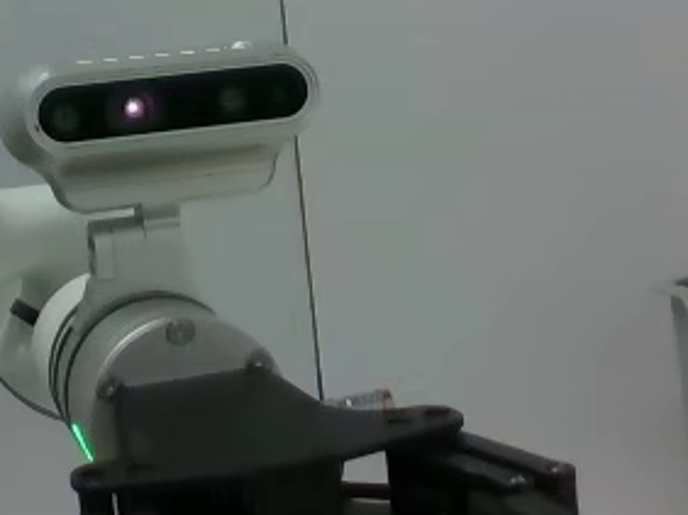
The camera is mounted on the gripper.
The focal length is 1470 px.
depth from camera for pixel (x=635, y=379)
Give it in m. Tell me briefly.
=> Pixel (x=635, y=379) is at a depth of 0.755 m.
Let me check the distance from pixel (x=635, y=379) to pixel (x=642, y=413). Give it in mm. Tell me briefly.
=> In the real scene, pixel (x=635, y=379) and pixel (x=642, y=413) are separated by 17 mm, point to point.
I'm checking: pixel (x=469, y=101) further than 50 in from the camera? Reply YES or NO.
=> NO
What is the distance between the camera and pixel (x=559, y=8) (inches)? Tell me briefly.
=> The z-distance from the camera to pixel (x=559, y=8) is 28.8 in.
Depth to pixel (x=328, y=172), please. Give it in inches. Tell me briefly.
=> From the lens, pixel (x=328, y=172) is about 28.5 in away.
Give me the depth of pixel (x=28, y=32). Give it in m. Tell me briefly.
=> The range from the camera to pixel (x=28, y=32) is 0.697 m.
